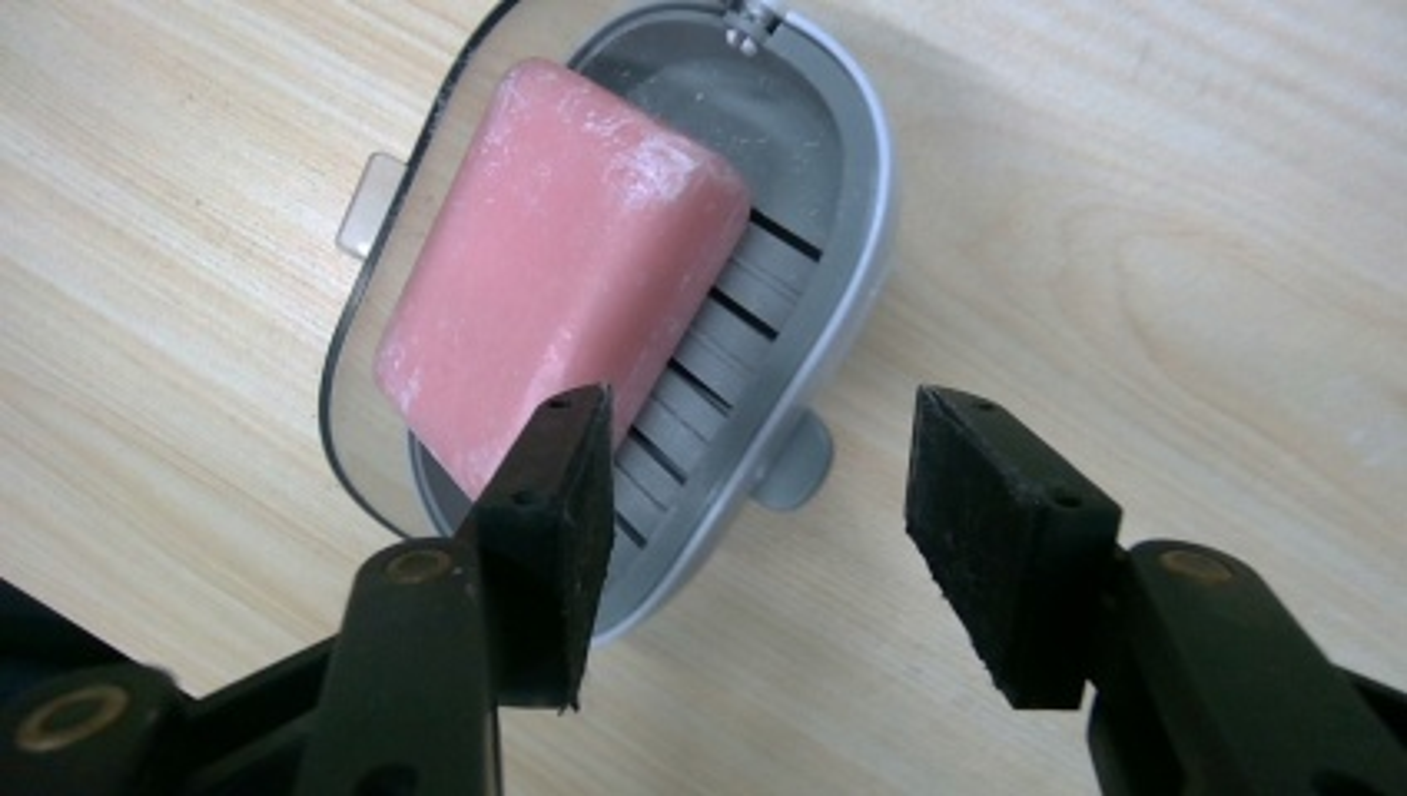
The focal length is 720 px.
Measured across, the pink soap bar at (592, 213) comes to 6 centimetres.
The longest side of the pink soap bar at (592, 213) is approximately 8 centimetres.
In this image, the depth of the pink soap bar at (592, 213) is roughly 13 centimetres.
